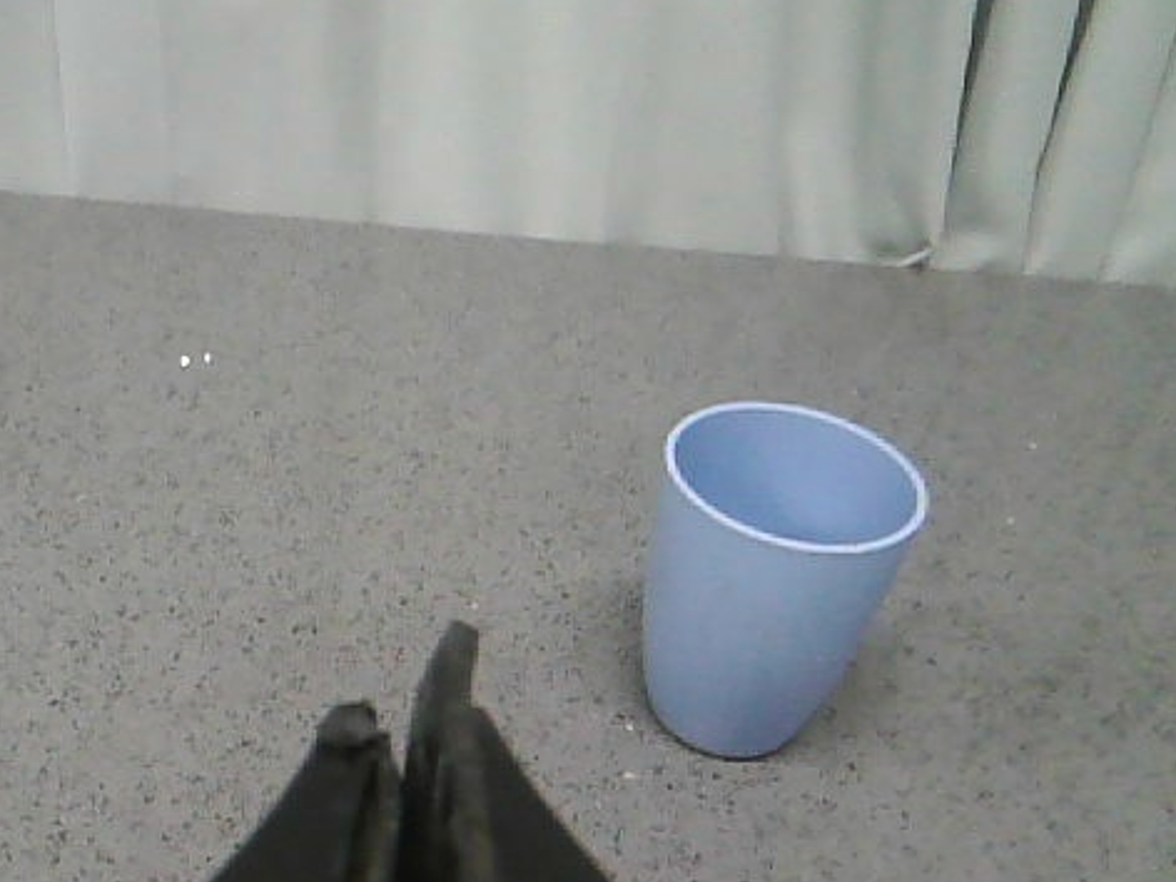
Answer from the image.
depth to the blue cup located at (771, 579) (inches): 14.0
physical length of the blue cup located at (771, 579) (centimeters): 11.9
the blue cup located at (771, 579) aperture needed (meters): 0.071
